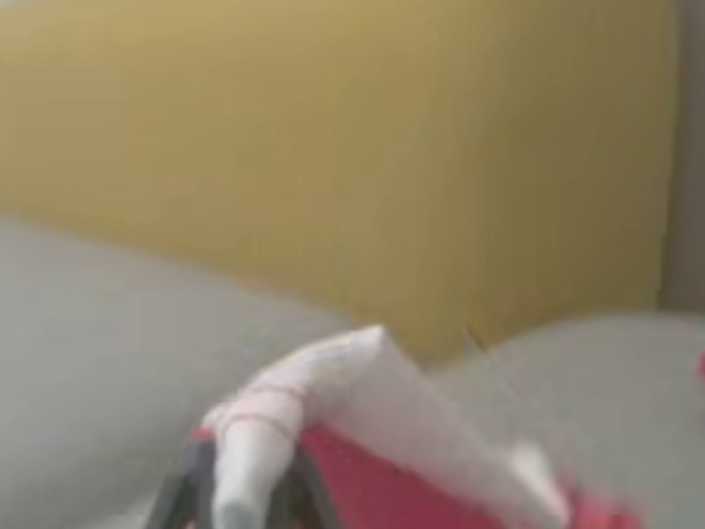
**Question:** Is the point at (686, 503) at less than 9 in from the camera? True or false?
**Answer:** false

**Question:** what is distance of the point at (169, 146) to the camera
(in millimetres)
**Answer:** About 1047 mm.

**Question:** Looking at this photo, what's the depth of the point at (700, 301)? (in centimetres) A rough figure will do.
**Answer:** 95 cm or so.

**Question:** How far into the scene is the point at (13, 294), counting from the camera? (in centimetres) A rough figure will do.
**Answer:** 79 cm, roughly.

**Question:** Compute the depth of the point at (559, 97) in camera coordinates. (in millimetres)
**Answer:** The point at (559, 97) sits about 777 mm away.

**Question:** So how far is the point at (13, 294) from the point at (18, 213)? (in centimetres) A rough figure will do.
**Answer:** Close to 71 cm.

